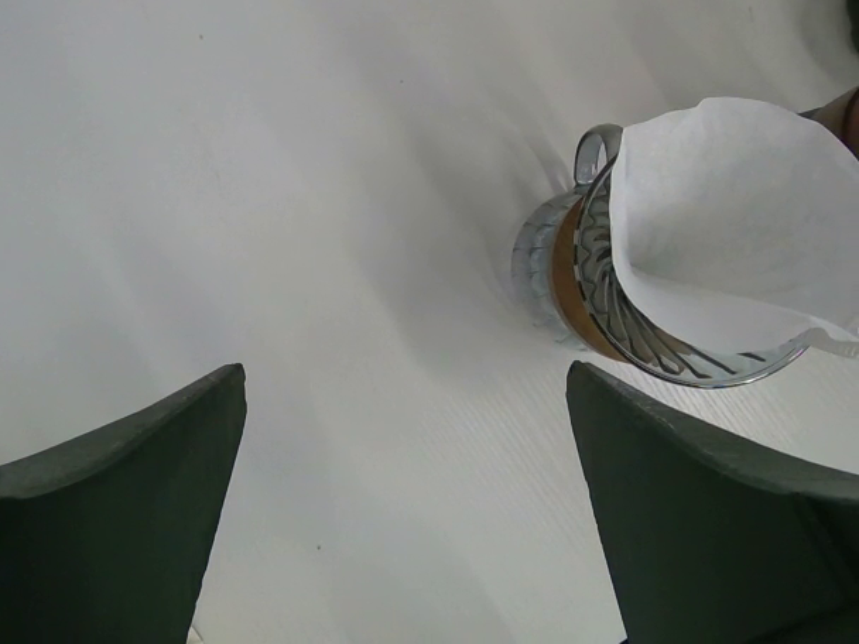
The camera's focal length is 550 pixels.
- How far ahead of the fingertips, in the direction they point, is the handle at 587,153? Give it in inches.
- 9.0 in ahead.
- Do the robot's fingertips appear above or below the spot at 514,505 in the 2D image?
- In the 2D image, the robot's fingertips are above the spot at 514,505.
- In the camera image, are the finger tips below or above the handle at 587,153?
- In the camera image, the finger tips are below the handle at 587,153.
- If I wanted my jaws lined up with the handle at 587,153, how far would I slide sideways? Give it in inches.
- I'd say 4.7 in to the right.
